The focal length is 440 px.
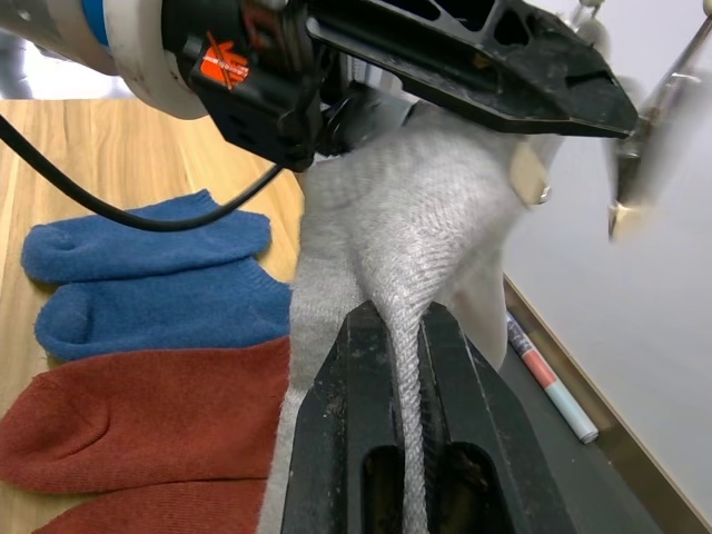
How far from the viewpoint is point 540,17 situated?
104 mm

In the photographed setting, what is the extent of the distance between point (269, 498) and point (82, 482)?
0.593 feet

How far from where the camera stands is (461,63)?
0.338ft

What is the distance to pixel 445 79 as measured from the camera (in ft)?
0.34

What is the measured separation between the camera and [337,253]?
10.7 centimetres

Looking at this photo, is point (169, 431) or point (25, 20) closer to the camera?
point (25, 20)

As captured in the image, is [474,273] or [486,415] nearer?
[486,415]

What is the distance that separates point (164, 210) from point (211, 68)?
0.898 feet

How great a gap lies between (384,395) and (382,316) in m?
0.02

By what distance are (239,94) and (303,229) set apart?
0.127 ft

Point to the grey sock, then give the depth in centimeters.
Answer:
[411, 221], 9.6 centimeters

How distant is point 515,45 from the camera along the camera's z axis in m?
0.10

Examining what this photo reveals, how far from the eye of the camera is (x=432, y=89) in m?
0.11

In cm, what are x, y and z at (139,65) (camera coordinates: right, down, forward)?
(-6.0, -5.5, 12.0)

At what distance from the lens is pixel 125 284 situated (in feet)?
0.98

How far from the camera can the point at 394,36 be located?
102mm

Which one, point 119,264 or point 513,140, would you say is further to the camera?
point 119,264

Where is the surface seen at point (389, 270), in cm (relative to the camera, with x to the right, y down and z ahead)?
(0.7, 0.2, 9.0)
